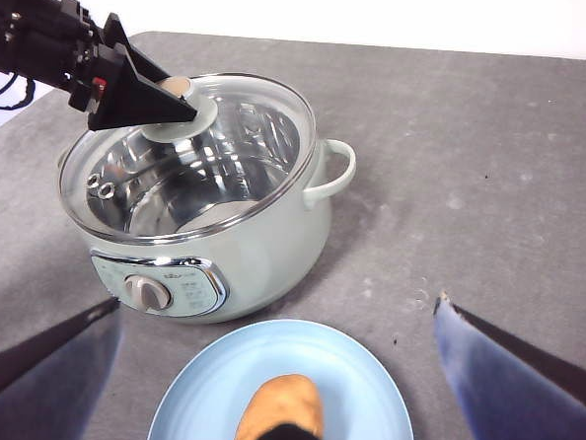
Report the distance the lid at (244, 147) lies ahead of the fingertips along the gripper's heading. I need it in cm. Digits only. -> 38.4
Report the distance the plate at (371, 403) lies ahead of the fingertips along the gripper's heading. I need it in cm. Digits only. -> 16.3
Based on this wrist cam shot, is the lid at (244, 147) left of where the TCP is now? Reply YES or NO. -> YES
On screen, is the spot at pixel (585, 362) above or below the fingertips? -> below
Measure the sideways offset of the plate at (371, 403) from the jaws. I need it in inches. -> right by 2.9
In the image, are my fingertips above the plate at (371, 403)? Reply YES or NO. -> YES
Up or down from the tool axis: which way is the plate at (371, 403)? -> down
